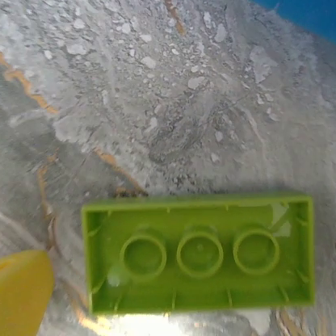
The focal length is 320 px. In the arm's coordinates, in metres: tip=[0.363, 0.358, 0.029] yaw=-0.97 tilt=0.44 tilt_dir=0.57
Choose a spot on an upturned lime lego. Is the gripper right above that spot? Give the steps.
Upturned lime lego: at (197, 251)
Spot straight below the gripper: (206, 262)
Offset right in the picture ≈ -0.003 m
Offset up in the picture ≈ 0.004 m
Picture right, in the arm's axes = (cos(yaw), sin(yaw)) = (cos(-0.97), sin(-0.97)) = (0.565, -0.825)
Picture up, in the arm's axes = (-sin(yaw), cos(yaw)) = (0.825, 0.565)
Move = offset right × picture right + offset up × picture up = -0.003 × (0.565, -0.825) + 0.004 × (0.825, 0.565) = (0.002, 0.005) m
New position = tip + move = (0.363, 0.358) + (0.002, 0.005) = (0.365, 0.363) m
Distance to move = √(0.002² + 0.005²) = 0.005 m
Lined up (within 0.02 m)? 0.005 < 0.02, so yes
